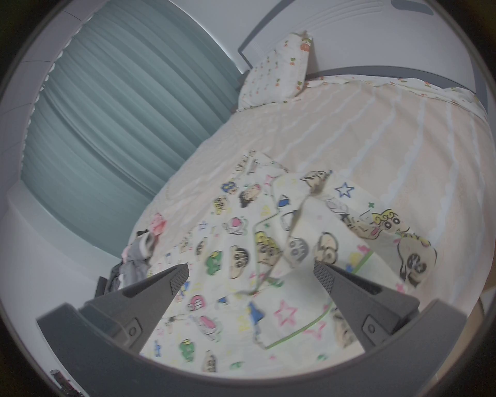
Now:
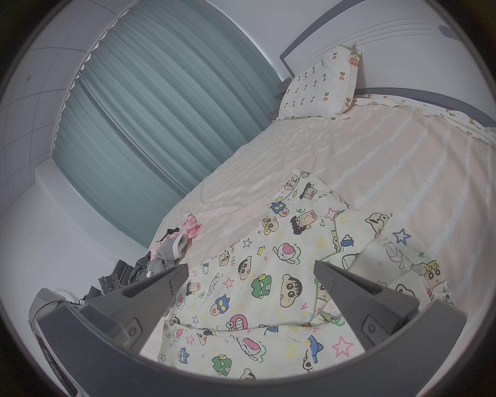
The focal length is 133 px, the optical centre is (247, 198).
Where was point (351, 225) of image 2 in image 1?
[286, 185]
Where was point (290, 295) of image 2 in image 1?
[238, 265]
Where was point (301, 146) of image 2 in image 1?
[254, 131]
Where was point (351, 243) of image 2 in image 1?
[287, 202]
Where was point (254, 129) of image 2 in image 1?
[217, 124]
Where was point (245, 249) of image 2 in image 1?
[200, 232]
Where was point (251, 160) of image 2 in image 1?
[211, 151]
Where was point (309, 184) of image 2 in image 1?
[254, 159]
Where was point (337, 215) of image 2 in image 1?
[274, 180]
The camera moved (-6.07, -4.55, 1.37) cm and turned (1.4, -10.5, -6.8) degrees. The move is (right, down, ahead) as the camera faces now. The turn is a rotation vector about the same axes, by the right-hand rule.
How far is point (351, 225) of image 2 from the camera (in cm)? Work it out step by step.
In image 1: (286, 185)
Lens distortion: too large to triangulate
Estimated depth ≈ 16.6 cm
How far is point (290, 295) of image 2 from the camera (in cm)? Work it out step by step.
In image 1: (238, 265)
Lens distortion: too large to triangulate
Estimated depth ≈ 18.4 cm
